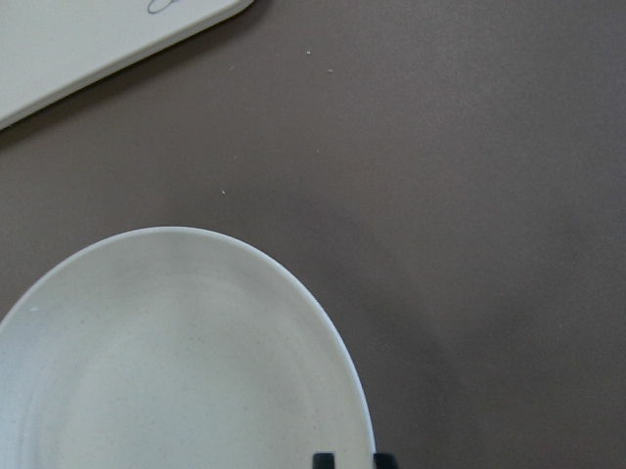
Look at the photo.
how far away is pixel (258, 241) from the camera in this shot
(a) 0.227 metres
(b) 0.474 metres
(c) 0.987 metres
(a)
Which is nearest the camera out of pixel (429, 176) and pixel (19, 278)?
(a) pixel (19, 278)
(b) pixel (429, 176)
(b)
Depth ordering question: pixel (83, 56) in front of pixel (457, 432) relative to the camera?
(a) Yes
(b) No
(b)
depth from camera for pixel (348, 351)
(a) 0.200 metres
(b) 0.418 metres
(a)
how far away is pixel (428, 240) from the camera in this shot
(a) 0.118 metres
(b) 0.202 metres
(b)
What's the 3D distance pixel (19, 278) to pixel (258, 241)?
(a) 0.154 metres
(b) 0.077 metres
(a)
